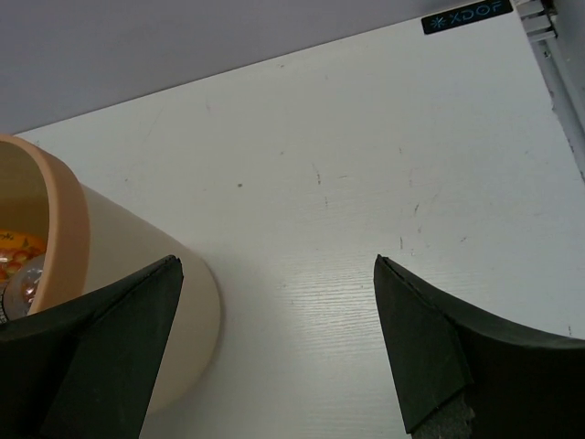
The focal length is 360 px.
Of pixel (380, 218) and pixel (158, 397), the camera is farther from pixel (380, 218).
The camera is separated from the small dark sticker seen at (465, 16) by 47.7 cm.
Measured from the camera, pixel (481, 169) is 40.0 cm away.
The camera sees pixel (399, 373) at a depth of 11.7 cm.
